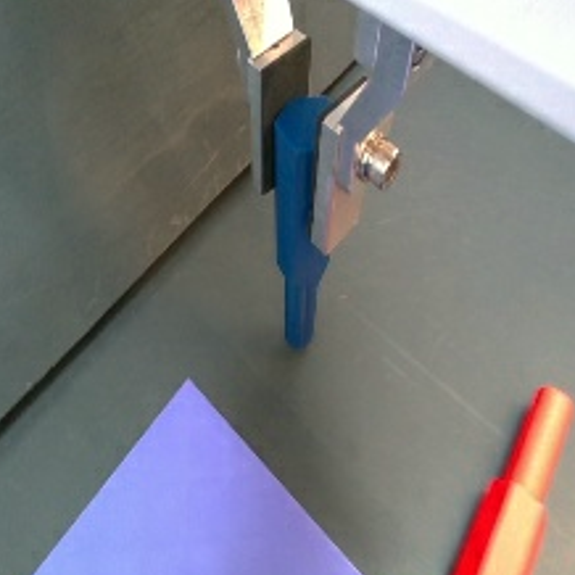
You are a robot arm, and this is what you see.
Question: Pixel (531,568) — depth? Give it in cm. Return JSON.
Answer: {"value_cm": 17.6}

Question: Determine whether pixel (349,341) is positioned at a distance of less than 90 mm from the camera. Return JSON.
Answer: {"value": false}

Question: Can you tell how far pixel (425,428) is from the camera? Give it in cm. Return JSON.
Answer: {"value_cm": 20.1}

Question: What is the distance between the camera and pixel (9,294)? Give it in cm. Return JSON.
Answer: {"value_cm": 18.8}

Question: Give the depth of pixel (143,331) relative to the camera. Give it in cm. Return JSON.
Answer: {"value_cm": 22.1}

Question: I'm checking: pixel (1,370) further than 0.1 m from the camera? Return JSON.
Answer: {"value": true}

